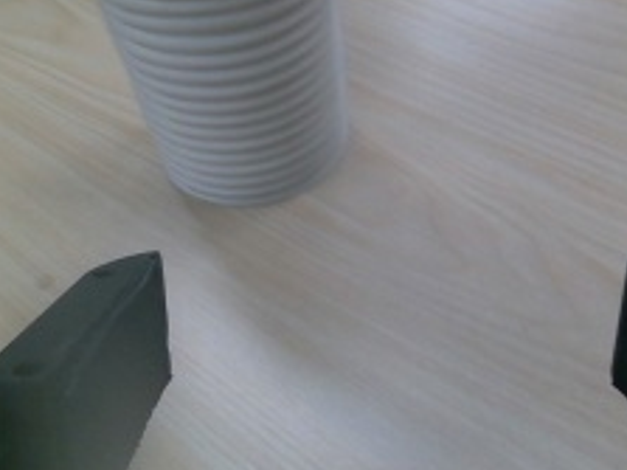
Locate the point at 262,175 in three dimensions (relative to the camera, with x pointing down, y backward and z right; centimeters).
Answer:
(-2.0, -21.0, -1.7)

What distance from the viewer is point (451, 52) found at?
0.266 metres

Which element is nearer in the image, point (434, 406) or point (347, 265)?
point (434, 406)

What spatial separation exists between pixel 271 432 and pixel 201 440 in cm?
1.9

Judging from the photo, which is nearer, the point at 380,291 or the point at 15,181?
the point at 380,291

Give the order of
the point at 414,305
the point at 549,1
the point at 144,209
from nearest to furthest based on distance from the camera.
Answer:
the point at 414,305 < the point at 144,209 < the point at 549,1

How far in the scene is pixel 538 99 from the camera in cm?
24.1

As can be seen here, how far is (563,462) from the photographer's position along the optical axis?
0.152 meters

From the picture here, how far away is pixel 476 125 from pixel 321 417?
0.130 metres

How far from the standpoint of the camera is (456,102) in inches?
9.61

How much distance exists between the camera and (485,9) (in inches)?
11.23

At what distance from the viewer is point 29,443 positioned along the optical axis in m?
0.065

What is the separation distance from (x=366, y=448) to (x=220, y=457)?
3.9cm

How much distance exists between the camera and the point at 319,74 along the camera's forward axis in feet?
0.645

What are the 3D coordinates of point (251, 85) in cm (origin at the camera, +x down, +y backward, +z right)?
(-4.4, -18.2, -1.8)

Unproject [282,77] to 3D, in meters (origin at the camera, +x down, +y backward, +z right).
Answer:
(-0.047, -0.185, -0.009)

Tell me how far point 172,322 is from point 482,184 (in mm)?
115

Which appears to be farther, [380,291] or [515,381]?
[380,291]

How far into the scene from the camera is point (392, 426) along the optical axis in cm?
16.3

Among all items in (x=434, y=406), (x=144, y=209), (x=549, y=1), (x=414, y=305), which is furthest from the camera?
(x=549, y=1)

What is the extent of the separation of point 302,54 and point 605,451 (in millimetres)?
139

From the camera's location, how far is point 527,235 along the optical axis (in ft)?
0.652

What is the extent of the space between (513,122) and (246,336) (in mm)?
131
